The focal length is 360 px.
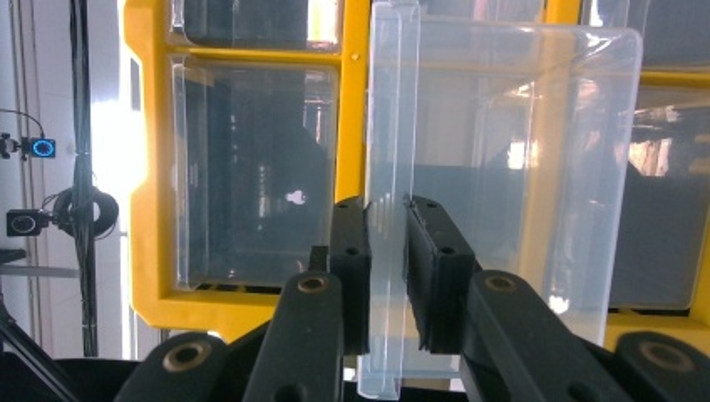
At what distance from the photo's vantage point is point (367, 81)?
0.170 m

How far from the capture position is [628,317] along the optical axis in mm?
189

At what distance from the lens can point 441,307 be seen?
3.04 inches

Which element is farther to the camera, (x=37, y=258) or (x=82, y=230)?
(x=37, y=258)

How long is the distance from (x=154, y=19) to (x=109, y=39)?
4.920 ft

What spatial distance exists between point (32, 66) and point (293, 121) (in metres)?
1.773

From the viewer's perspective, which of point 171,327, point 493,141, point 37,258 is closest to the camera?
point 493,141

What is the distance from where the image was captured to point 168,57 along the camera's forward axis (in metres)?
0.164

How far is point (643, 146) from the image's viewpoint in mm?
180

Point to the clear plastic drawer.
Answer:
(493, 168)

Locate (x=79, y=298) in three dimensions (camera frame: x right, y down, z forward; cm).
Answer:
(-118.4, 41.9, 154.8)

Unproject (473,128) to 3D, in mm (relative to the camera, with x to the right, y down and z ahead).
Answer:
(51, -32, 156)

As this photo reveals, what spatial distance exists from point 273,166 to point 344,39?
0.229 feet

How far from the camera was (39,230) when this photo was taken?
132.0cm

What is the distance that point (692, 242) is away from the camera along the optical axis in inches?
7.31

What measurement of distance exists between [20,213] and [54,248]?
0.286 m

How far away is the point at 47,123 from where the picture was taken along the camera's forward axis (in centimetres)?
138.7

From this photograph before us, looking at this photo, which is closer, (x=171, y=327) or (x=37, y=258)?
(x=171, y=327)
